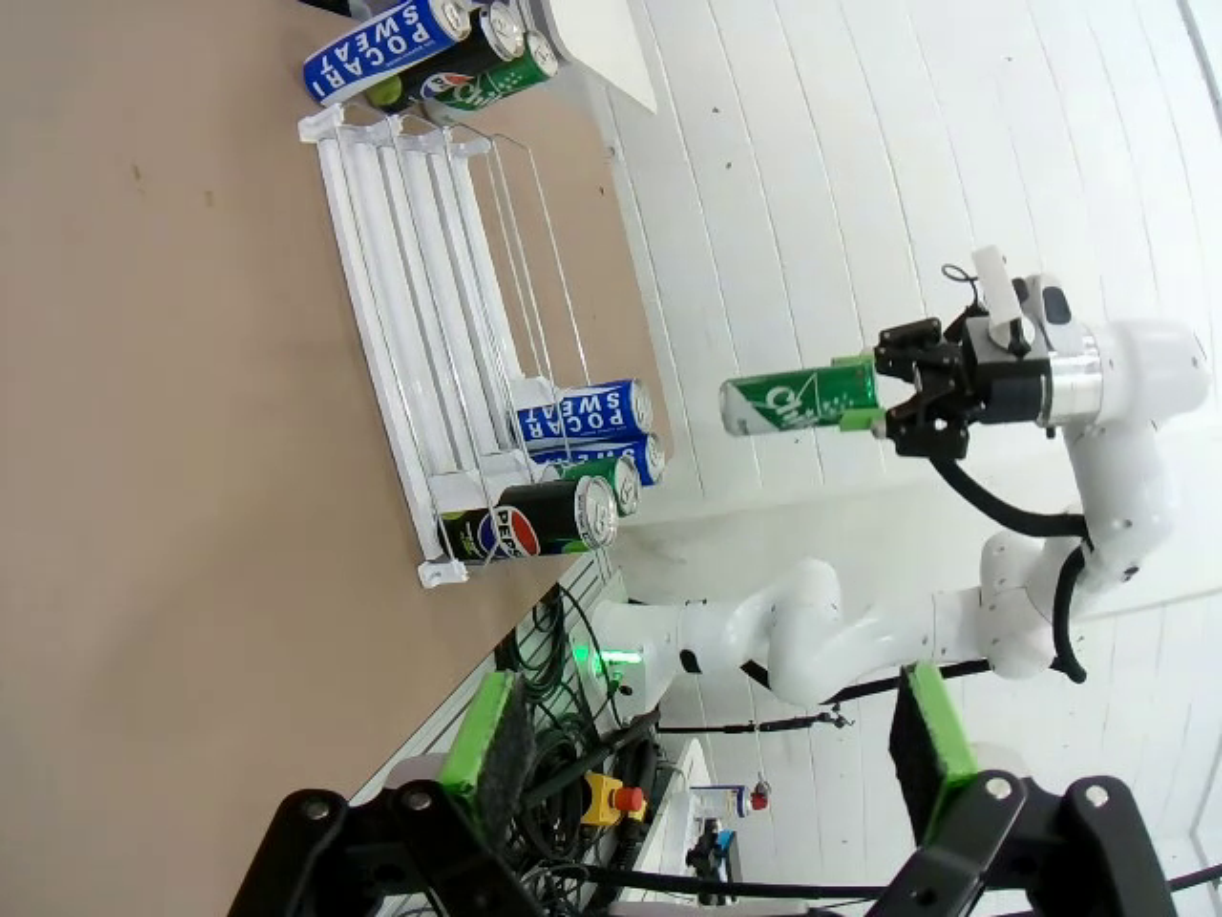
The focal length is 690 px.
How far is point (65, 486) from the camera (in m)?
0.271
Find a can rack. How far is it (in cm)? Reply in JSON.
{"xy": [426, 295], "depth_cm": 56.9}
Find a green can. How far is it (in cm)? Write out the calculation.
Pixel: (829, 396)
Edges: (722, 418), (876, 389)
Size in the image = √((876 − 722)² + (418 − 389)²) = 157 px
Physical size ≈ 13.0 cm
Distance from the camera = focal length × physical size ÷ size in the image = 690 × 13.0 ÷ 157 = 57.1 cm
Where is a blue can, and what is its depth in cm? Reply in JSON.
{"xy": [417, 29], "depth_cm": 41.1}
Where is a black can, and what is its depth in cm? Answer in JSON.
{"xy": [554, 516], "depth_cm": 48.9}
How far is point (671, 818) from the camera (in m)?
1.120
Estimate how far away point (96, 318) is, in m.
0.294
